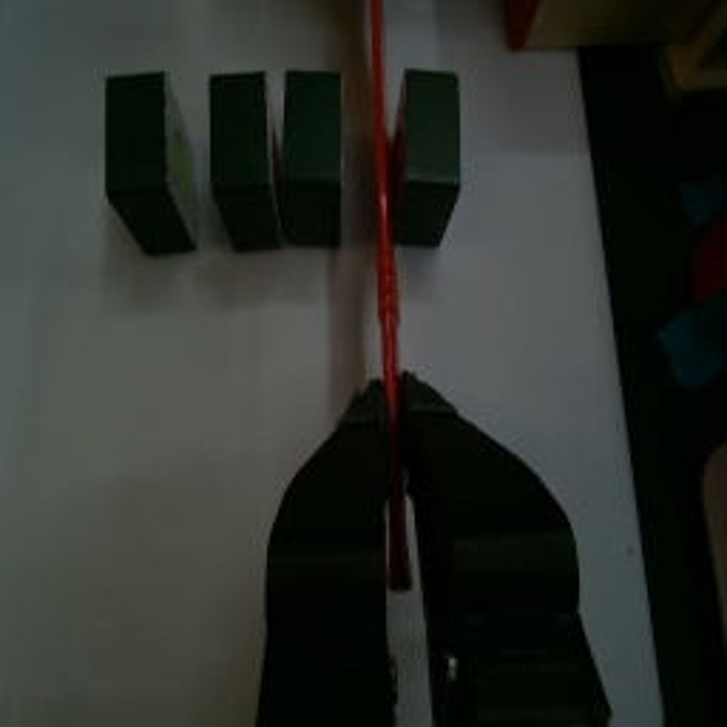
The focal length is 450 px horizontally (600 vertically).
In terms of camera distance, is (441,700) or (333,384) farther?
(333,384)

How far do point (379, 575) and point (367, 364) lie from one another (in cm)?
9.1

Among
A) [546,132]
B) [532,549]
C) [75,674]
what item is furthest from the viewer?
[546,132]

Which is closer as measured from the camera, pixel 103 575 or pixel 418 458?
pixel 418 458

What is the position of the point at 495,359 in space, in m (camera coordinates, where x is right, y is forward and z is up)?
(0.047, 0.163, 0.001)

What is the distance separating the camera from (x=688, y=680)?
148mm

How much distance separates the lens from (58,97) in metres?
0.17

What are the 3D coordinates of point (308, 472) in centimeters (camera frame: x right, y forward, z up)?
(-1.2, 9.1, -1.7)

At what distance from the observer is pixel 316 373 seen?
0.515ft

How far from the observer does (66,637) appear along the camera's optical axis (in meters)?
0.14

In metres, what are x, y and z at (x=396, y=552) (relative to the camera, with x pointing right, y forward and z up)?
(0.008, 0.113, -0.036)

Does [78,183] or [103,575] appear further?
[78,183]

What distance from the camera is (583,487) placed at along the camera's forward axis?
15.7 cm

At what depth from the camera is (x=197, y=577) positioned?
0.14m

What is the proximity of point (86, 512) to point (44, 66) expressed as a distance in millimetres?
129

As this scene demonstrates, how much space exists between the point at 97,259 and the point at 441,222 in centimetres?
12.3

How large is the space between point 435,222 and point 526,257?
0.04m

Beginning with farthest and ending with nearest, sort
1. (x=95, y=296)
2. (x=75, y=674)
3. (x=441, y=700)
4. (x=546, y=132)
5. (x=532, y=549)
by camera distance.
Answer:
(x=546, y=132)
(x=95, y=296)
(x=75, y=674)
(x=441, y=700)
(x=532, y=549)

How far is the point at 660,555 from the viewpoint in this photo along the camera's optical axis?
155 mm

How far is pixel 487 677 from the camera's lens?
0.220 ft

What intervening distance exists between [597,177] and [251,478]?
0.16 m

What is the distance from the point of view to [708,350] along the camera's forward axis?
16.9cm
